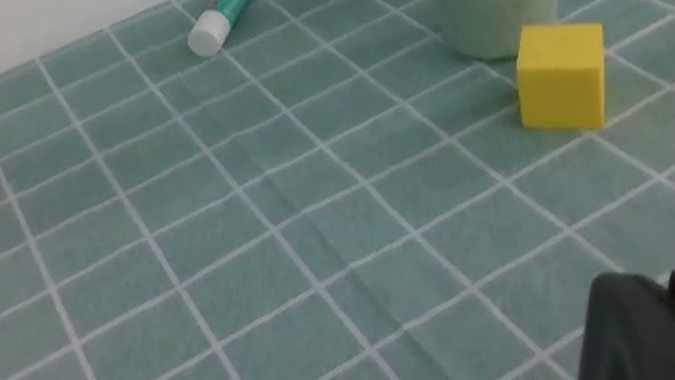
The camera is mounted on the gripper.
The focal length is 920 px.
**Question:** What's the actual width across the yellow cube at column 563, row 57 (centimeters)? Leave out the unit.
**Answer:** 3.7

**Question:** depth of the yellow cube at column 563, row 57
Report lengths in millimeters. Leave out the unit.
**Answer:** 412

